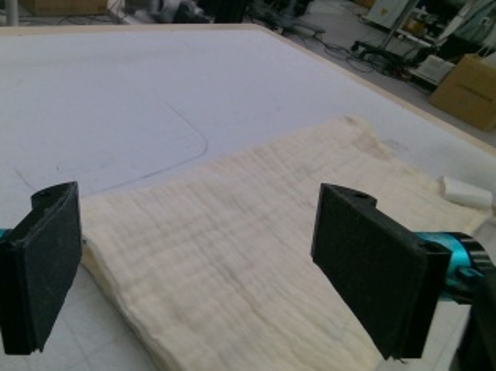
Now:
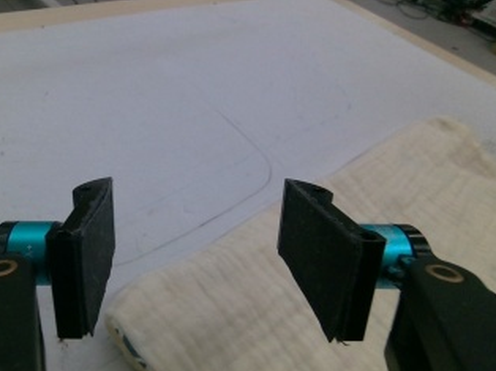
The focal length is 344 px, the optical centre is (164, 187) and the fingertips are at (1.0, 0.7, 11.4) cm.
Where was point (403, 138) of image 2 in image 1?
[316, 126]
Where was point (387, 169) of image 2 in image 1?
[299, 145]
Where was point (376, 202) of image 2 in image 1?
[288, 166]
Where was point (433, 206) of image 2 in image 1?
[336, 173]
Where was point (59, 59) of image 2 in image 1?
[33, 59]
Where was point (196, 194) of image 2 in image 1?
[142, 157]
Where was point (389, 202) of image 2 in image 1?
[299, 167]
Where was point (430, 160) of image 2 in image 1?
[337, 143]
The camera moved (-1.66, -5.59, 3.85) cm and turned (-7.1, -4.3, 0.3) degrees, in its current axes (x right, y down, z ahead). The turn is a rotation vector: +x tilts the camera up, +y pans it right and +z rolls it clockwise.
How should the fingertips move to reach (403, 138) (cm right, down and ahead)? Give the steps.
Same point in image 1: (316, 126)
Lens distortion: small
With the camera's turn undone = (316, 126) rotated by (7.1, 4.3, -0.3) degrees = (353, 77)
Disparity in y = 77 - 138 = -61 px
Pixels from centre = 77 - 187 = -110 px
Depth = (focal length * move down - pixels from centre * move ahead) / disparity = (344 * (-5.59) - (-110) * 3.85) / (-61) = (-1922.96 - (-423.5)) / (-61) = -1499.46 / (-61) = 24.6 cm
Right of the camera ~ 17.3 cm
Down from the camera ~ -3.6 cm
Offset = (right, down, depth) - fingertips = (17.3, -3.6, 24.6) - (1.0, 0.7, 11.4) = (16.3, -4.3, 13.2) cm
Between the fingers? no
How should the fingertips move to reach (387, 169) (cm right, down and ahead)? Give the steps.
Same point in image 1: (299, 145)
Lens distortion: small
With the camera's turn undone = (299, 145) rotated by (7.1, 4.3, -0.3) degrees = (333, 98)
Disparity in y = 98 - 169 = -71 px
Pixels from centre = 98 - 187 = -89 px
Depth = (focal length * move down - pixels from centre * move ahead) / disparity = (344 * (-5.59) - (-89) * 3.85) / (-71) = (-1922.96 - (-342.65)) / (-71) = -1580.31 / (-71) = 22.3 cm
Right of the camera = (x - centre x) * depth / focal length = (387 - 164) * 22.3 / 344 = 14.5 cm
Down from the camera = (y - centre y) * depth / focal length = (169 - 187) * 22.3 / 344 = -1.2 cm
Offset = (right, down, depth) - fingertips = (14.5, -1.2, 22.3) - (1.0, 0.7, 11.4) = (13.5, -1.9, 10.9) cm
Between the fingers? no
